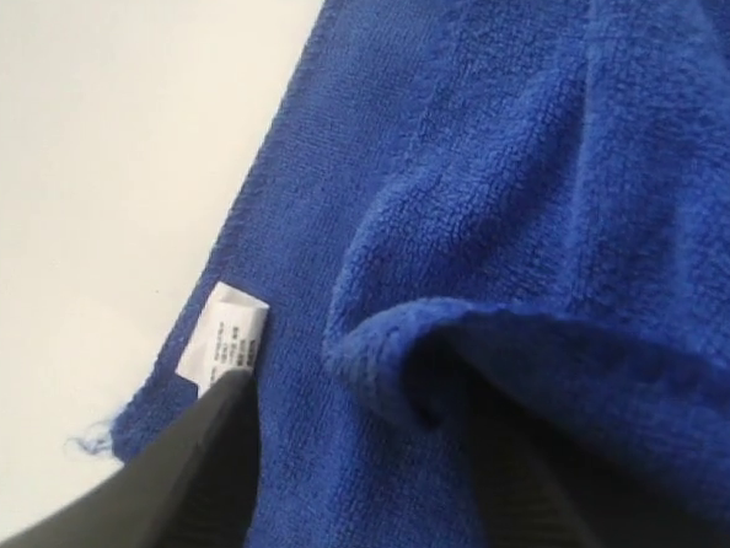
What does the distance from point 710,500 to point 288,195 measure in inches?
4.15

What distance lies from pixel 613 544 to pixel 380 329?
0.165 ft

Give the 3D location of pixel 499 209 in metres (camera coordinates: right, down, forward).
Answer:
(0.026, -0.013, 0.118)

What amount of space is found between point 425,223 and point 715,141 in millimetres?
52

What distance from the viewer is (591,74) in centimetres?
11.6

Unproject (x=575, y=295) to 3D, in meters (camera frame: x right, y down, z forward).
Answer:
(0.037, 0.004, 0.107)

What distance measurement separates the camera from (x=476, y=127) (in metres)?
0.13

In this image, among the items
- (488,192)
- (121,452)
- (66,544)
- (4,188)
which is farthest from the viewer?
(4,188)

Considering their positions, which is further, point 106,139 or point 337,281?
point 106,139

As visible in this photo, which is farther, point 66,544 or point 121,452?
point 121,452

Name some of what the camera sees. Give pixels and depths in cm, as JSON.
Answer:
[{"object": "white tag", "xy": [236, 339], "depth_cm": 14.6}, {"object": "towel", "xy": [514, 168], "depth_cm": 11.8}]

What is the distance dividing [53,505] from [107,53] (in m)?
0.14

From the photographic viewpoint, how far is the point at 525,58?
128mm

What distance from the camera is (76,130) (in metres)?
0.19

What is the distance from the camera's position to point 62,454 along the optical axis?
17.2 centimetres

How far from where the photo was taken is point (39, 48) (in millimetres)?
199

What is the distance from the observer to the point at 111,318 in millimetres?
172

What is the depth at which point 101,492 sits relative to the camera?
3.02 inches
